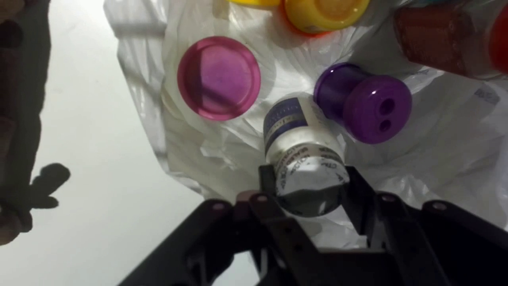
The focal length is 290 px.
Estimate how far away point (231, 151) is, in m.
0.242
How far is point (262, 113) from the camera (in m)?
0.240
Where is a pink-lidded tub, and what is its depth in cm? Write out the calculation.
Position in the image: (219, 78)
Opposite edges: (219, 36), (219, 120)
Apparent size = 120 − 36 = 84 px
Actual size ≈ 5.1 cm
Depth = focal length × actual size ÷ apparent size = 290 × 5.1 ÷ 84 = 17.6 cm
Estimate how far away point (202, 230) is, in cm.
10.3
